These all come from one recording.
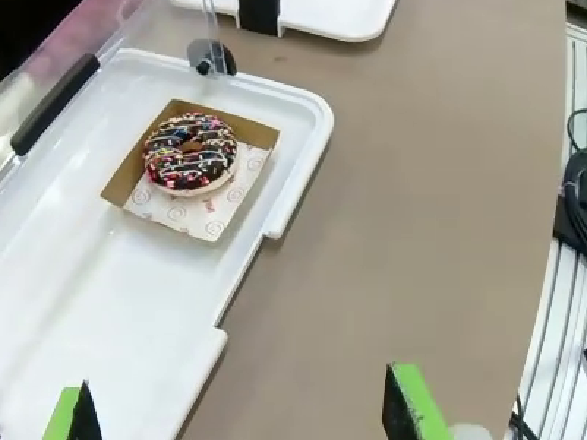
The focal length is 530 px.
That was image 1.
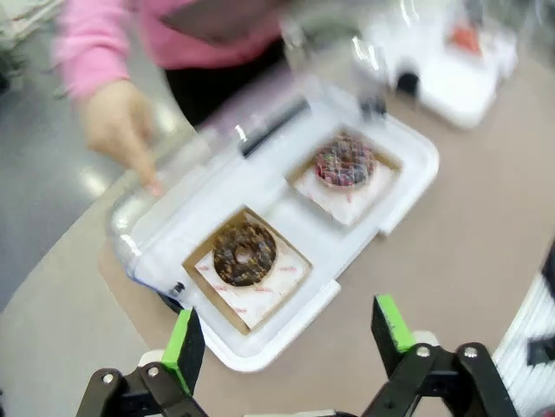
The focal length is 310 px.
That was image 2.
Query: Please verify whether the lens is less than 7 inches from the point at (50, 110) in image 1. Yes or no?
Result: No.
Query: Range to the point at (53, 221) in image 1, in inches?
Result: Approx. 19.7 inches.
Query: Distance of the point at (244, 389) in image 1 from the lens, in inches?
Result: Approx. 16.7 inches.
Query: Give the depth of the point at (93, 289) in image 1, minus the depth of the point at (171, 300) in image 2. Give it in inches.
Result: 2.8 inches.
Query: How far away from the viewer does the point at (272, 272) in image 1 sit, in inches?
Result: Approx. 18.9 inches.
